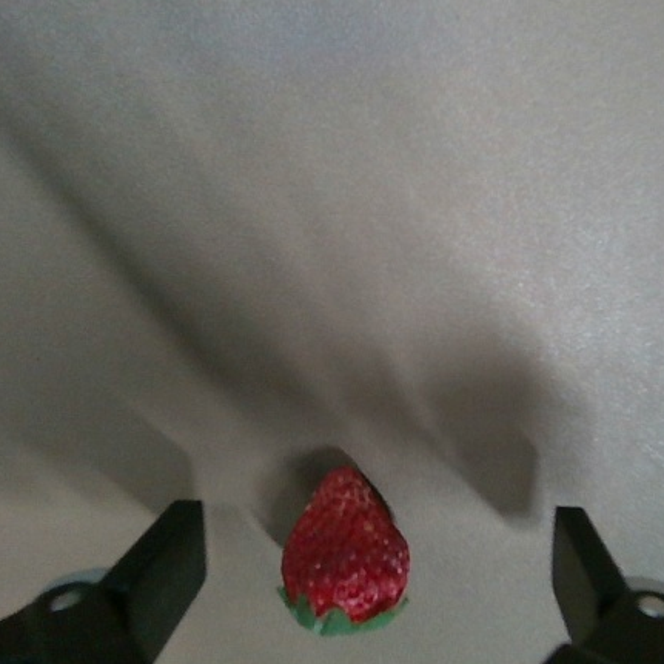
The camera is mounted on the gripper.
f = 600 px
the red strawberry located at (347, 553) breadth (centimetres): 2.9
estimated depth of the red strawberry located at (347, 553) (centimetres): 13.0
